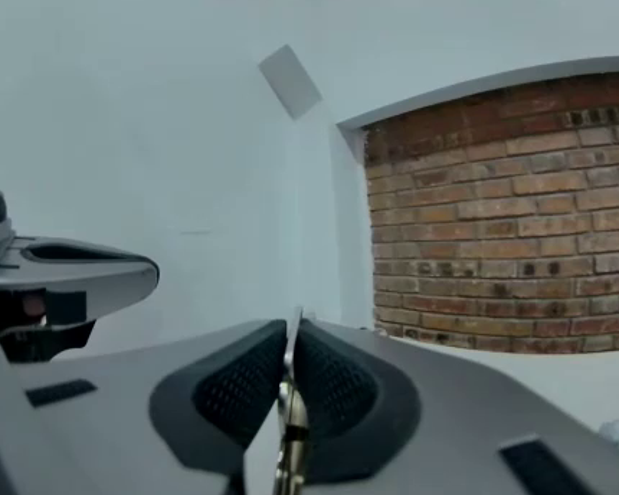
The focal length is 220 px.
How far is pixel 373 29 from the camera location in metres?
0.506

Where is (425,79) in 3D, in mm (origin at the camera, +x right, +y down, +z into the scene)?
(339, -451, 468)

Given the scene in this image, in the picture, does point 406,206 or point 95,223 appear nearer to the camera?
point 95,223

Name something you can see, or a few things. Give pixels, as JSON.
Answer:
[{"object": "thin metal blade", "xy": [290, 406]}]

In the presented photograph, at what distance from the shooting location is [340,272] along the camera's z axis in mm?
671

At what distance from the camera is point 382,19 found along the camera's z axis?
47.9 cm

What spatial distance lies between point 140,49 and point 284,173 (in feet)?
1.796

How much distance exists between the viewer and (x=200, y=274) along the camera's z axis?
478 millimetres

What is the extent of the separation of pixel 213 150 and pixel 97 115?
28.5 centimetres

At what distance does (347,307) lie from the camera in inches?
27.77

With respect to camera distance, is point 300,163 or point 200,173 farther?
point 300,163

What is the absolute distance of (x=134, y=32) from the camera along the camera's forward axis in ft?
0.883

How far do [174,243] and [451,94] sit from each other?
832mm

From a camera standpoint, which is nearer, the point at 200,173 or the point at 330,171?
the point at 200,173

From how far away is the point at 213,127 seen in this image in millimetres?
481

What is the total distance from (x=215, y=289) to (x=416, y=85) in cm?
77.8

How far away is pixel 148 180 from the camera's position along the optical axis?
372mm

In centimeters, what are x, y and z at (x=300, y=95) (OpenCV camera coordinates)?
(-2.3, -51.1, 62.6)
